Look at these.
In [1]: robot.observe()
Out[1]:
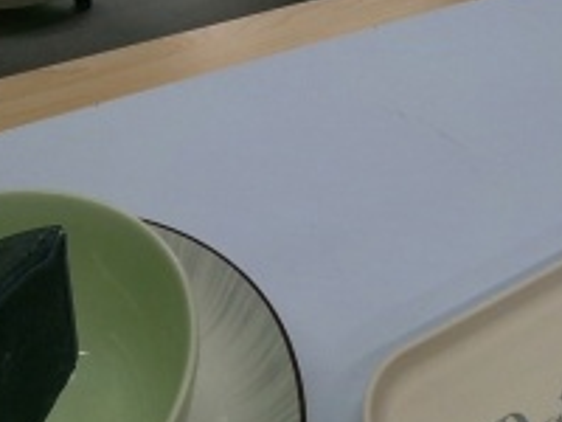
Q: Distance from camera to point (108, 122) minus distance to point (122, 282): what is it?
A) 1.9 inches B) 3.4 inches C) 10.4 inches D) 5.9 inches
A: D
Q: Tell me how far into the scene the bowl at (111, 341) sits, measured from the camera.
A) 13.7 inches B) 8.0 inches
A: B
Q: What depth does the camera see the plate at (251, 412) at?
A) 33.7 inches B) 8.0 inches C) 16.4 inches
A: B
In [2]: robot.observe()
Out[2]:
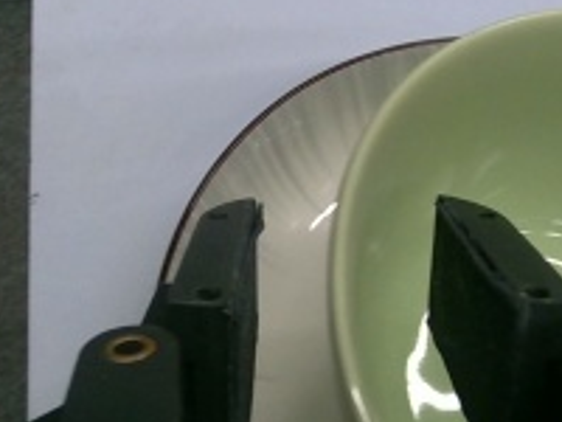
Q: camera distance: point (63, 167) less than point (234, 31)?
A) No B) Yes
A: B
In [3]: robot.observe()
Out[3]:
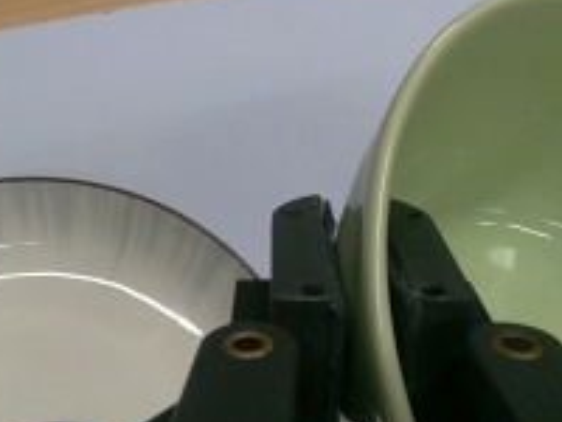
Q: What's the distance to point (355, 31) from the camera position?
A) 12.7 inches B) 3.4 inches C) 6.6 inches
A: A
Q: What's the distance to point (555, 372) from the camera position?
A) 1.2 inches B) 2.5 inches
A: B
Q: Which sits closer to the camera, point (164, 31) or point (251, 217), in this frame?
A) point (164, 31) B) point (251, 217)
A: B
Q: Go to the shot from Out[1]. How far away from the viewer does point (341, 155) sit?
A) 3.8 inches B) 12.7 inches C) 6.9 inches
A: B
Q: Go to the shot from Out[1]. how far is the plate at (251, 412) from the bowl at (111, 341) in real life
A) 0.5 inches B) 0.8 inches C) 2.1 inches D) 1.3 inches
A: C
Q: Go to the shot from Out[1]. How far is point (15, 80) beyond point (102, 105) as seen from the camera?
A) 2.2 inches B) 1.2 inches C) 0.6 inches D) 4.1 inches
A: A
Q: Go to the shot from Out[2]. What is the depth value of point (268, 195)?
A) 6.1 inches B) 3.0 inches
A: A
